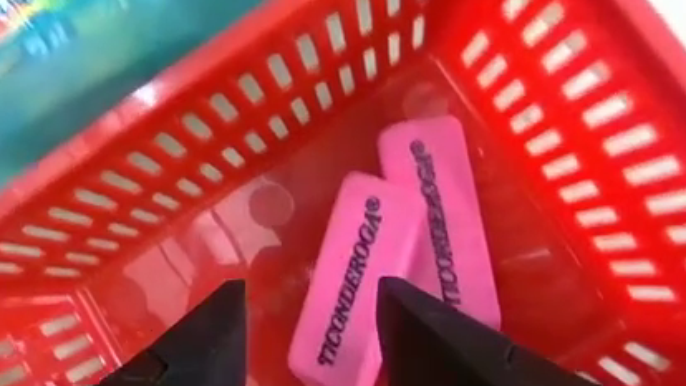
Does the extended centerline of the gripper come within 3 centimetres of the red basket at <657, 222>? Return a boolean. false
